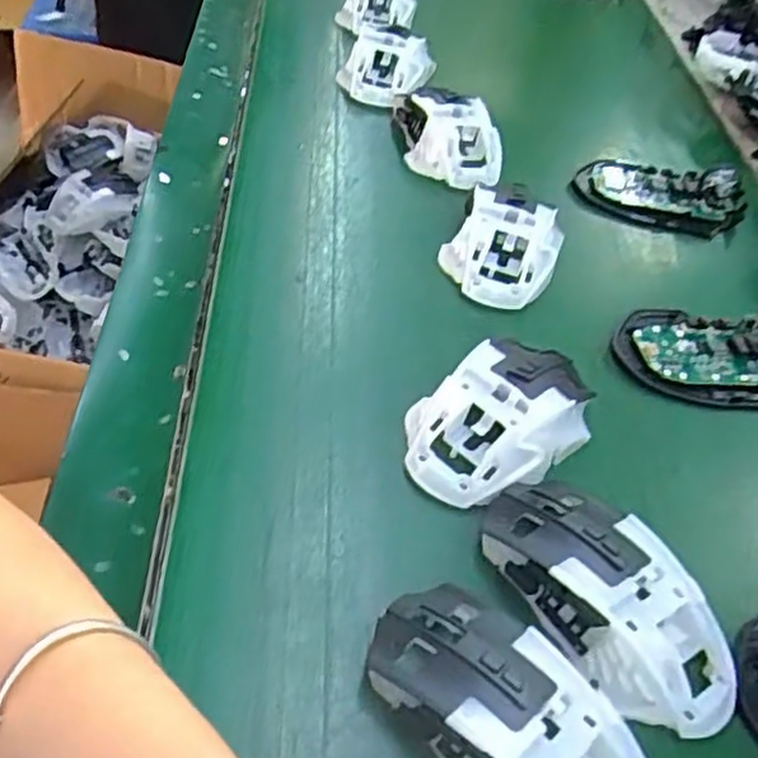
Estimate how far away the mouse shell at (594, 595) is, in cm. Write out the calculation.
Edges: (512, 487), (727, 725)
Real span ≈ 13.1 cm
Apparent span = √((727 - 512)² + (725 - 487)²) = 321 px
Focal length ≈ 790 px
Distance = focal length · real span / apparent span = 790 · 13.1 / 321 = 32.2 cm
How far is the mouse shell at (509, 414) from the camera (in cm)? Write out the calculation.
Edges: (403, 430), (589, 430)
Real span ≈ 9.1 cm
Apparent span = 589 - 403 = 186 px
Distance = focal length · real span / apparent span = 790 · 9.1 / 186 = 38.7 cm
